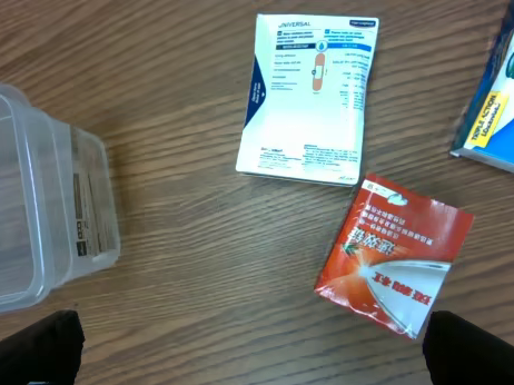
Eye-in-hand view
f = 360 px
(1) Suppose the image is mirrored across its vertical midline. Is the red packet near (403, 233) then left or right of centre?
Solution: Left
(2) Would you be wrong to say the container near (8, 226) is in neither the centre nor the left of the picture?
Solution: Yes
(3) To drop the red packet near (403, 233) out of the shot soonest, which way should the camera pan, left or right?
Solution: Left
